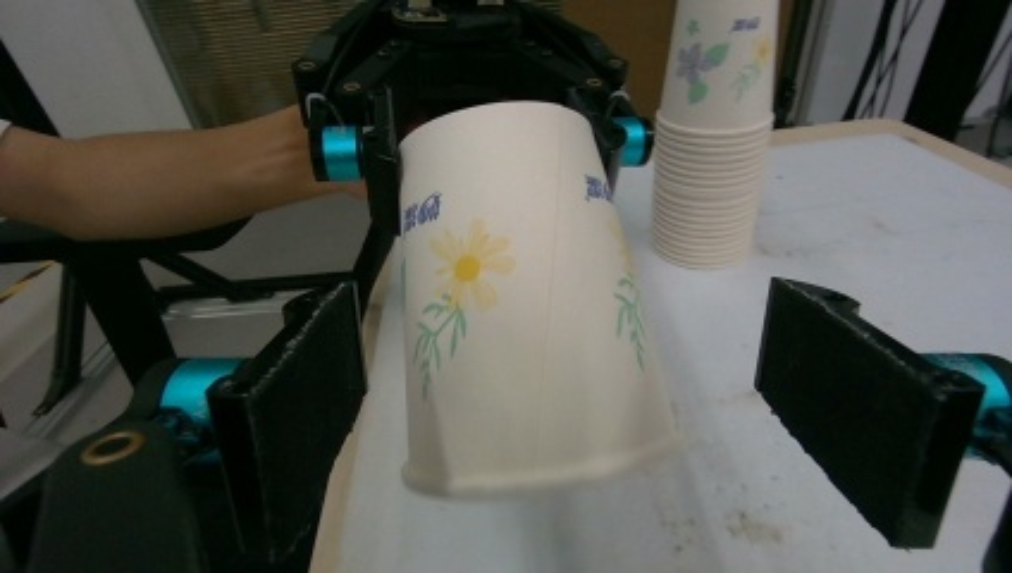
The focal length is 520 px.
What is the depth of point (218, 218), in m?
0.370
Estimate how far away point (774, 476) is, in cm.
23.1
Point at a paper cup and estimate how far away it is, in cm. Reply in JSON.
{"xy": [538, 411], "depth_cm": 10.1}
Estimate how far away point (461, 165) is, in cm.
11.5
